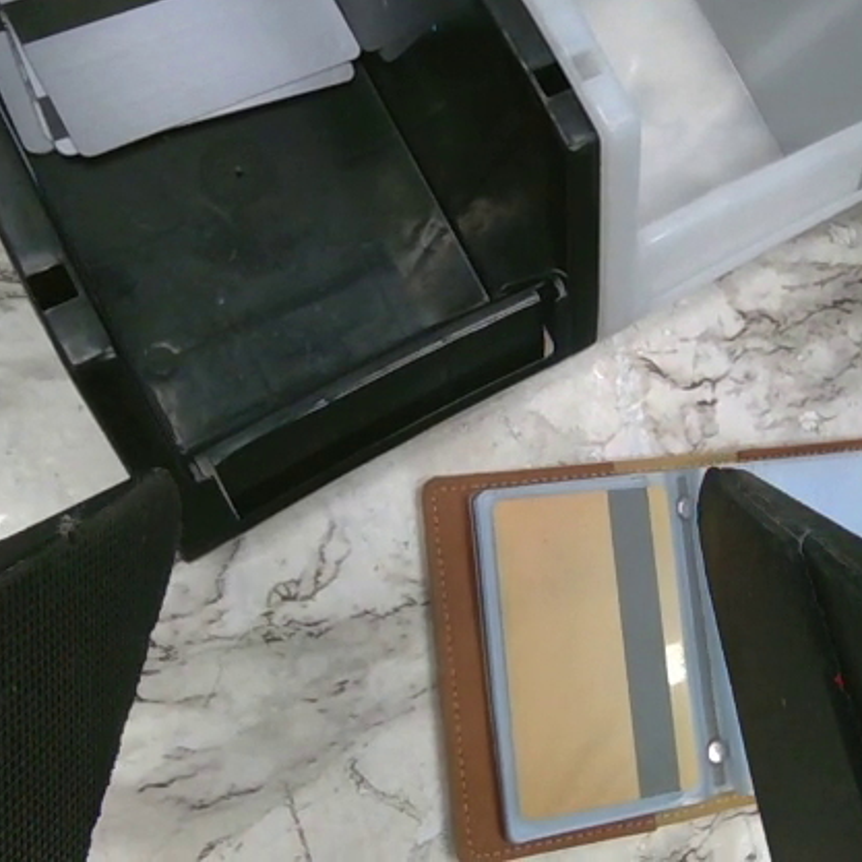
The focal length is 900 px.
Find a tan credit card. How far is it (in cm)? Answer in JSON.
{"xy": [604, 739], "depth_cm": 24.7}
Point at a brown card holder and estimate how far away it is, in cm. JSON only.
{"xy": [451, 561], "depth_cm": 24.9}
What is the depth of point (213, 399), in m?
0.24
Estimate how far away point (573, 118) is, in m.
0.20
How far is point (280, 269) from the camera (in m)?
0.25
